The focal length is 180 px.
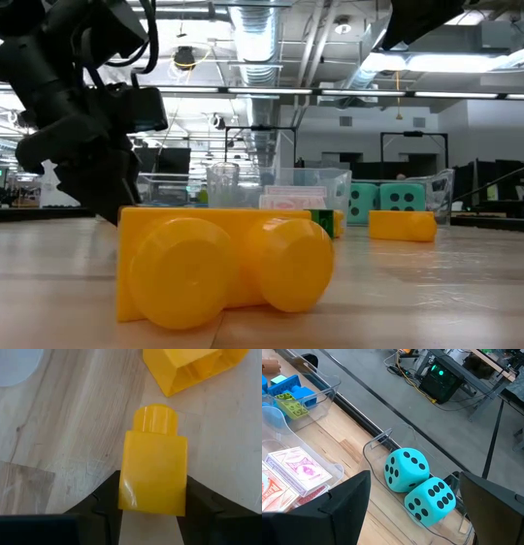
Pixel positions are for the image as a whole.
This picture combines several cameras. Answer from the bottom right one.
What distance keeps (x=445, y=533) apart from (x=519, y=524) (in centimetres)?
39.7

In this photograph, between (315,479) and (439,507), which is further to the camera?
(439,507)

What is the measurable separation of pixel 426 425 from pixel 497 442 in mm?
1439

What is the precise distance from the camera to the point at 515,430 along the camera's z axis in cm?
357.6

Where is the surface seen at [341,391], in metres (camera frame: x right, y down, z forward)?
(-0.569, -0.619, 2.003)

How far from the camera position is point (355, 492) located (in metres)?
0.079

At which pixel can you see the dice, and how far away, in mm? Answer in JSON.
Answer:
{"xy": [421, 484], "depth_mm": 370}

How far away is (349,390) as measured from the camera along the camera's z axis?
2090mm

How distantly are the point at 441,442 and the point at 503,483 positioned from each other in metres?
0.949

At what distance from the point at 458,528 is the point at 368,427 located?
354 millimetres

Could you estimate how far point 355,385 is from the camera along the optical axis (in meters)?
2.194

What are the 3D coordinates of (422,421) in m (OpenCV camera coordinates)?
(0.382, -0.339, 2.315)

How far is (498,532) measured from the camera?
0.069m

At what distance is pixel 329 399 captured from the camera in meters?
0.488

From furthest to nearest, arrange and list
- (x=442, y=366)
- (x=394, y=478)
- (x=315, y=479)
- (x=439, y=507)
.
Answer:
(x=442, y=366) > (x=394, y=478) > (x=439, y=507) > (x=315, y=479)

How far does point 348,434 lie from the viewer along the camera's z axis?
1.582 feet

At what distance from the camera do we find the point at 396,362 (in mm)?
3013

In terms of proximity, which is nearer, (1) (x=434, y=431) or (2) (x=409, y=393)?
(1) (x=434, y=431)
